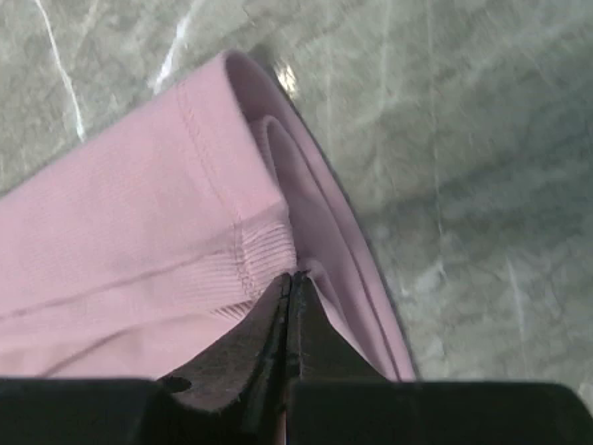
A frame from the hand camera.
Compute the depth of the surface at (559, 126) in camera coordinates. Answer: 148 millimeters
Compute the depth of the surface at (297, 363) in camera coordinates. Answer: 86 millimeters
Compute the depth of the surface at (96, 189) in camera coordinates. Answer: 177 millimeters
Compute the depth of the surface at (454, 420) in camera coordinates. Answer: 32 millimeters
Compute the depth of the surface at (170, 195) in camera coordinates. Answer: 170 millimeters
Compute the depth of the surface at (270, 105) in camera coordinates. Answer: 162 millimeters
